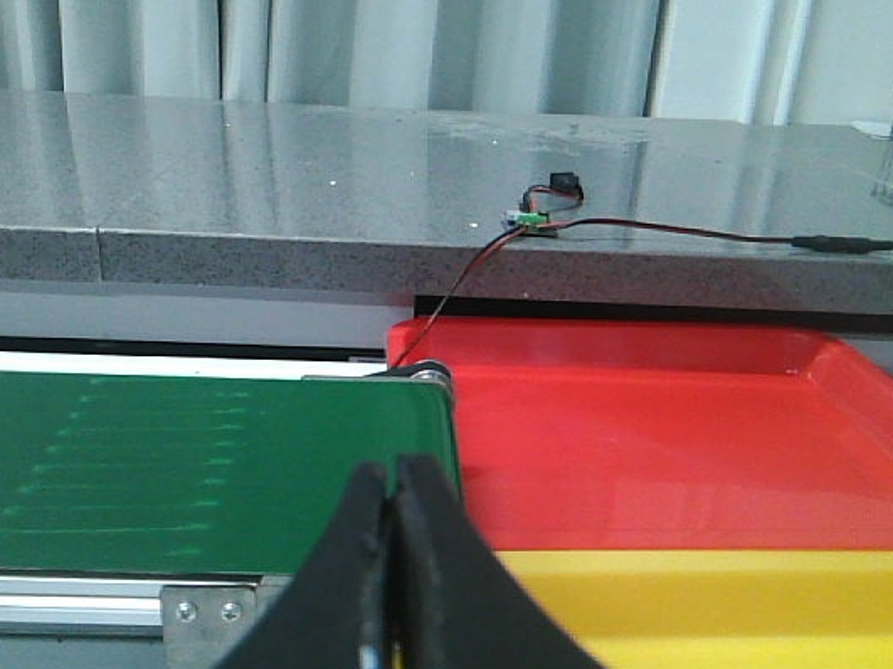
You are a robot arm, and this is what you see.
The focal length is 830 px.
The gripper won't move. Which way, right or left in this image, does the yellow plastic tray @ 764,636 have to travel to get in line with it? Left.
The spot occupied by the red plastic tray @ 611,434 is where the yellow plastic tray @ 764,636 needs to end up; what move in the camera's left/right, up/down and forward/back directions gets it there? Measure in metres. Left 0.02 m / up 0.06 m / forward 0.16 m.
